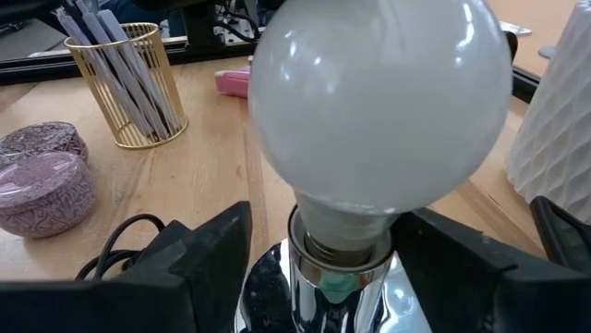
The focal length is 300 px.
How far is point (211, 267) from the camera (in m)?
0.068
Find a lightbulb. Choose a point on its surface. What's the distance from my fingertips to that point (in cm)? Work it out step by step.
Where the fingertips would meet: at (324, 219), depth: about 10.9 cm
Lightbulb: at (379, 110), depth: about 5.4 cm
Forward = object depth - fingertip depth = 5.4 - 10.9 = -5.5 cm
Right of the fingertips: about 0.4 cm
Down from the fingertips: about -2.9 cm
Distance = sqrt(forward^2 + right^2 + down^2) = sqrt((-5.5)^2 + 0.4^2 + (-2.9)^2) = 6.2 cm
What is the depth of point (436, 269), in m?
0.079
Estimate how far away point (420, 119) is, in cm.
5.4
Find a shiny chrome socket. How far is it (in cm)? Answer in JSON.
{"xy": [346, 291], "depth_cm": 10.3}
